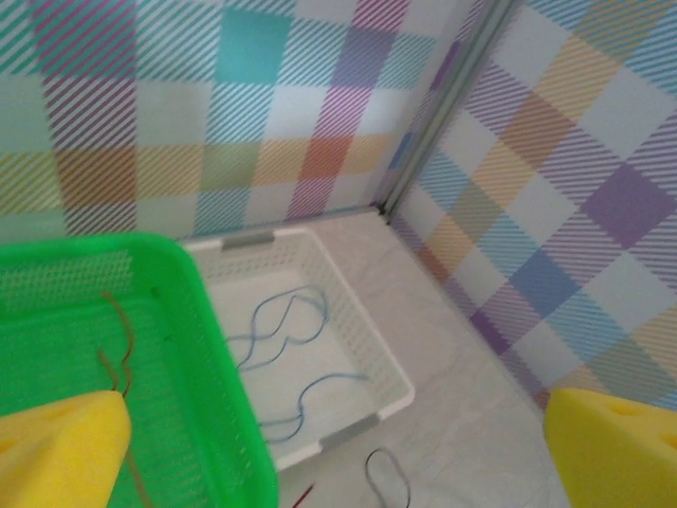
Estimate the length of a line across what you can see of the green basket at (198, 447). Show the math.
Actual size: about 26.5 cm
Edges: (139, 233), (139, 471)
Size in pixels = 471 - 233 = 238 px
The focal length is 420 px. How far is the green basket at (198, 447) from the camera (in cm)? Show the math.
Depth = focal length * actual size / size in pixels = 420 * 26.5 / 238 = 46.8 cm
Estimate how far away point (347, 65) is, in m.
0.590
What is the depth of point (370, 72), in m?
0.622
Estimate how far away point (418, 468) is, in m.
0.530
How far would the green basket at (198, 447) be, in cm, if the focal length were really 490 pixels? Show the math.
Depth = focal length * actual size / size in pixels = 490 * 26.5 / 238 = 54.6 cm
